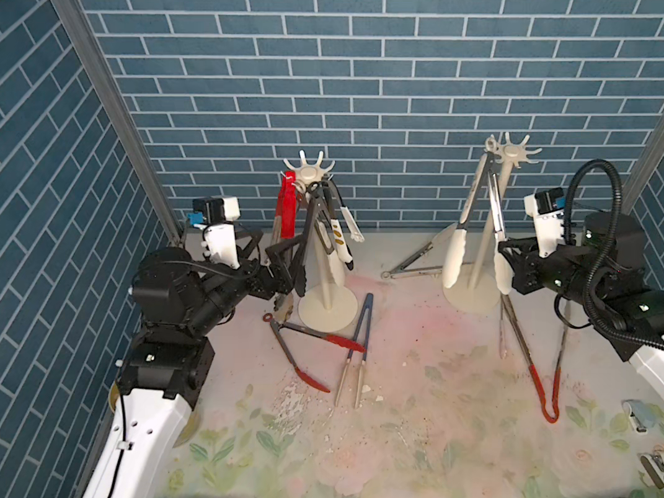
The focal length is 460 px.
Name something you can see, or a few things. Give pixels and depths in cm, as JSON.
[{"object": "blue wooden tip tongs", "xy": [369, 297], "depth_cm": 108.1}, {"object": "steel tongs red handles", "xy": [553, 417], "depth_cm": 90.2}, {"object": "red tip grey tongs", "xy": [345, 343], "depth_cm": 99.9}, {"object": "small grey clip", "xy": [654, 471], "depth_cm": 82.2}]
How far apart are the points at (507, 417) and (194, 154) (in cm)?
91.8
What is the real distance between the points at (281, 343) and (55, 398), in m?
0.415
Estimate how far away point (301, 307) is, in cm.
107.1
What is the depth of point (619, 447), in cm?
88.0
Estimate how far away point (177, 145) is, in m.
1.068
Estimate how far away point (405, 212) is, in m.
1.231
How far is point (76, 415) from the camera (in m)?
0.861
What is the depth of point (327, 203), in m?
0.774
